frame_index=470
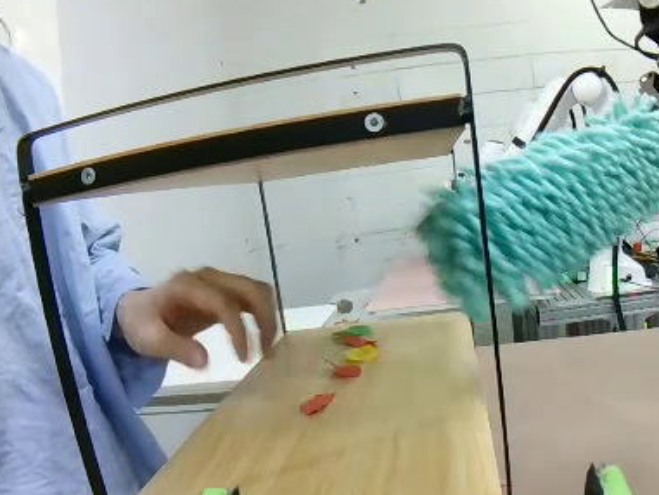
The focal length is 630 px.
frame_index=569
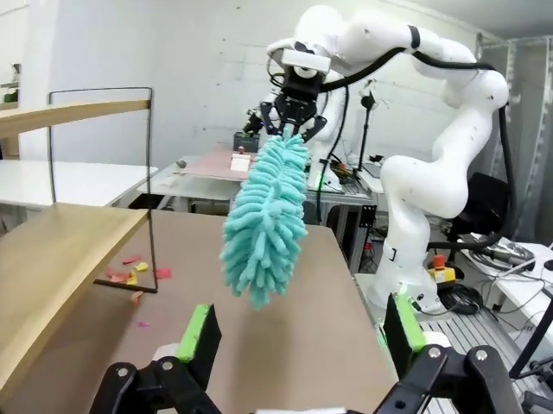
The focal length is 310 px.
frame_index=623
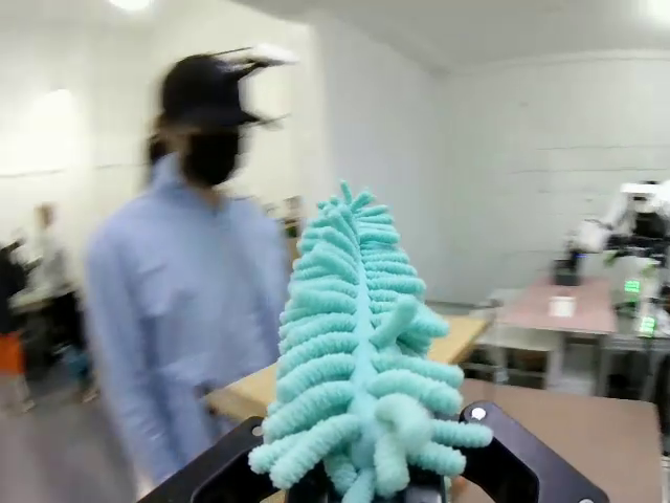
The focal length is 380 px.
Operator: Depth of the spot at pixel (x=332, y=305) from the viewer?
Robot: 12 cm
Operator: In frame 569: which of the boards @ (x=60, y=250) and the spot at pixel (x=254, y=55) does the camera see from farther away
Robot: the spot at pixel (x=254, y=55)
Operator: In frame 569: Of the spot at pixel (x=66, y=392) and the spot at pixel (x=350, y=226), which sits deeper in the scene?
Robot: the spot at pixel (x=350, y=226)
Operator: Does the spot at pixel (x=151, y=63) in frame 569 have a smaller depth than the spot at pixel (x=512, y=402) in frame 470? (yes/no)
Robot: no
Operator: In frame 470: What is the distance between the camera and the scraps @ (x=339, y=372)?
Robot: 49 cm
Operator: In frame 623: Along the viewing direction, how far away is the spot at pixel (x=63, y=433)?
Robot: 207 cm
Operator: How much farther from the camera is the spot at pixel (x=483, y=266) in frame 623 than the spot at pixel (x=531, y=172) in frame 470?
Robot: 302 cm
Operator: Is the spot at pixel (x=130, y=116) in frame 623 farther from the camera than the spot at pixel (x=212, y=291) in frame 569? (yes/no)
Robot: yes
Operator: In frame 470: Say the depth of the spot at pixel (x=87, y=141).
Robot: 205 cm
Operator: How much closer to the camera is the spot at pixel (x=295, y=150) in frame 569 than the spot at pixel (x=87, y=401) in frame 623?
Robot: 215 cm
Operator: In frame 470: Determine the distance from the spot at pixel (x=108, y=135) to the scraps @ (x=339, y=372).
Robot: 196 cm
